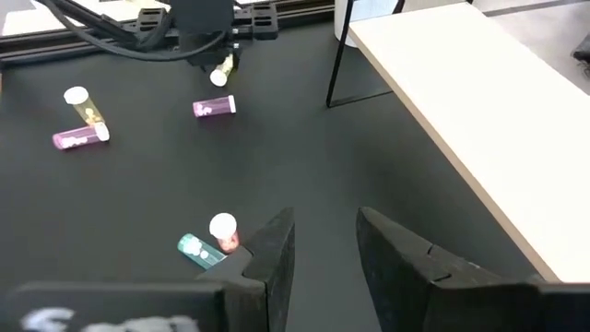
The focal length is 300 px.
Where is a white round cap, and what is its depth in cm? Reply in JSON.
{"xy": [224, 224], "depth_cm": 31.2}
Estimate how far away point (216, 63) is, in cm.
37.0
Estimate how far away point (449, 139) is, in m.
0.28
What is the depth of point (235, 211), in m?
0.39
